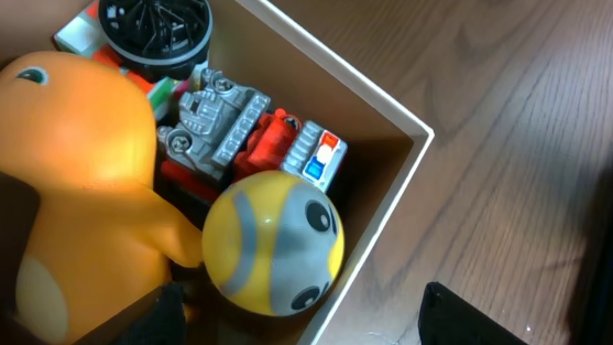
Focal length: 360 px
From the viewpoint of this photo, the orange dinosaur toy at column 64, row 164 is 14 cm away.
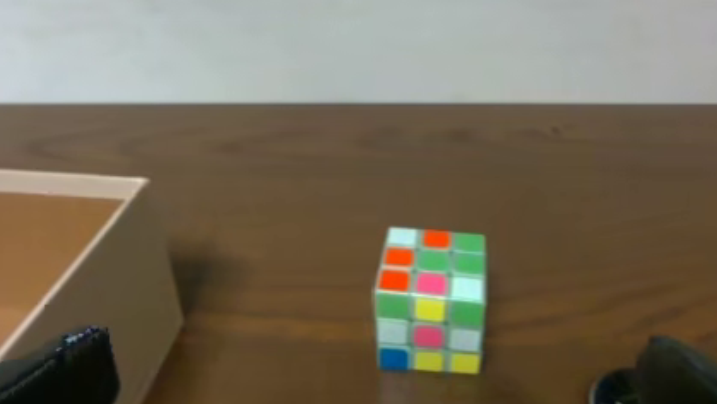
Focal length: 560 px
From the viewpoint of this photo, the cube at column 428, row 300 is 27 cm away.
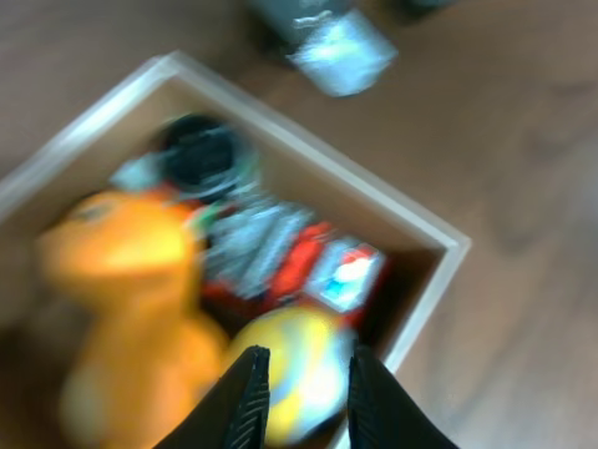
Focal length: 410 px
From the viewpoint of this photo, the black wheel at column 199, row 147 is 22 cm away.
